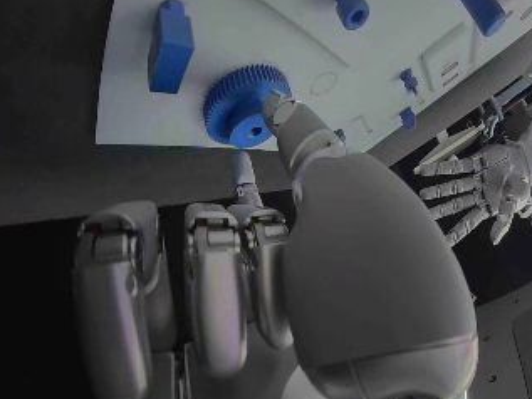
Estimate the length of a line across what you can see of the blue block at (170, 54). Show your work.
Real span ≈ 3.0 cm
Endpoints: (163, 93), (180, 1)
Span in the image = sqrt((180 - 163)^2 + (93 - 1)^2) = 94 px
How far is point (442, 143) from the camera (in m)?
1.47
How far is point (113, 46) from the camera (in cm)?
7.0
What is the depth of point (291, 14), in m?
0.09
